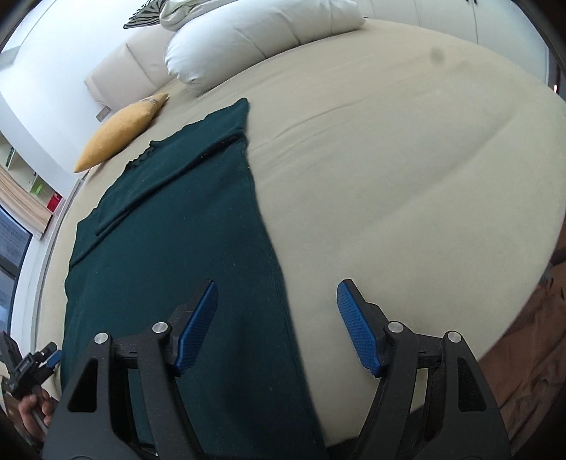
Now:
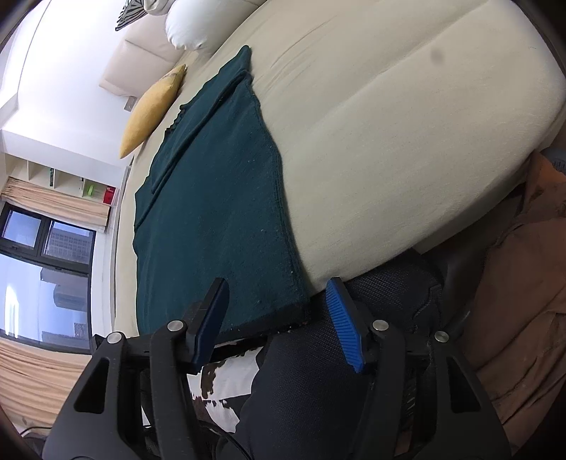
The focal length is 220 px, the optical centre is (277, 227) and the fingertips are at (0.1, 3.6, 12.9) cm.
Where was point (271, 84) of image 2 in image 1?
[274, 163]
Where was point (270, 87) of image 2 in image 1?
[273, 166]
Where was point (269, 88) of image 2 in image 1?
[271, 167]
